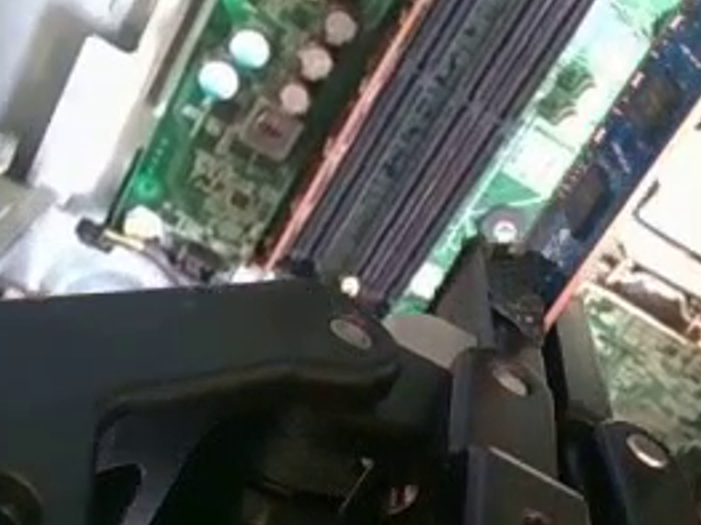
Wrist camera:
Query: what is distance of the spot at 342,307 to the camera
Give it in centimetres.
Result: approx. 12 centimetres
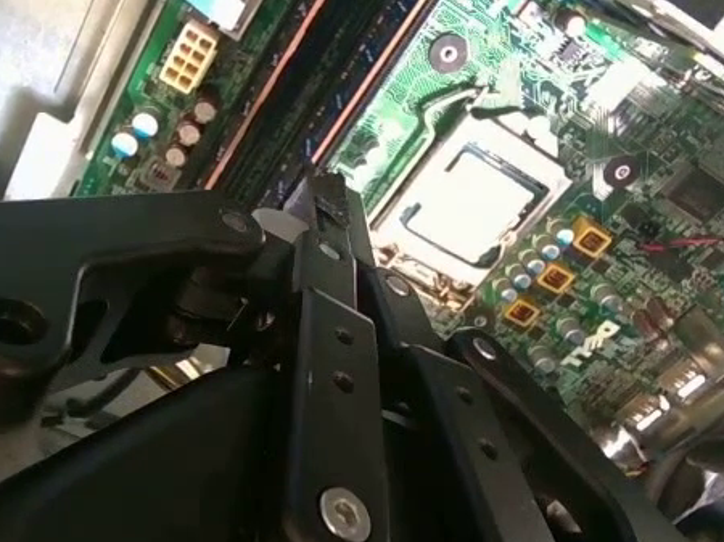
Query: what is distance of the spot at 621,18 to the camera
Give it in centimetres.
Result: approx. 16 centimetres
